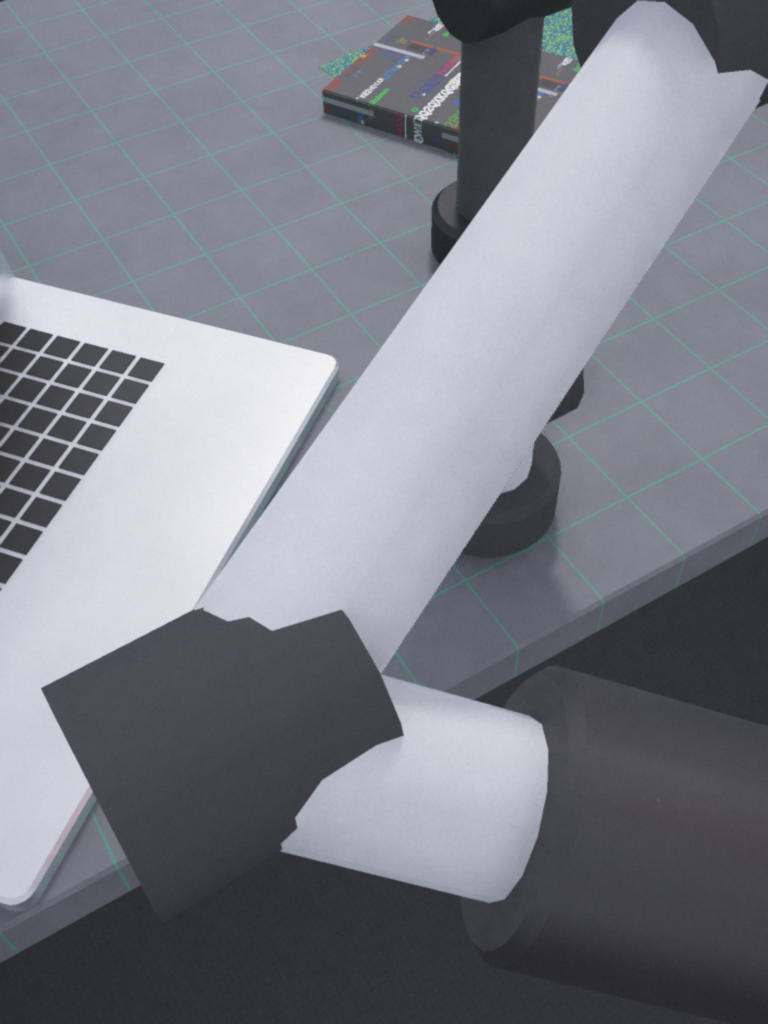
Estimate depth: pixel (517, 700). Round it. approximately 28 cm
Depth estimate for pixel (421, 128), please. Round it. approximately 79 cm
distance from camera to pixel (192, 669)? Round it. approximately 23 cm
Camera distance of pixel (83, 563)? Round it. approximately 55 cm
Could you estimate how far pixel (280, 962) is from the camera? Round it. approximately 128 cm
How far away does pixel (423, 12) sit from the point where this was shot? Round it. approximately 93 cm
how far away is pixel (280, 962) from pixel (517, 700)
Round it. approximately 112 cm
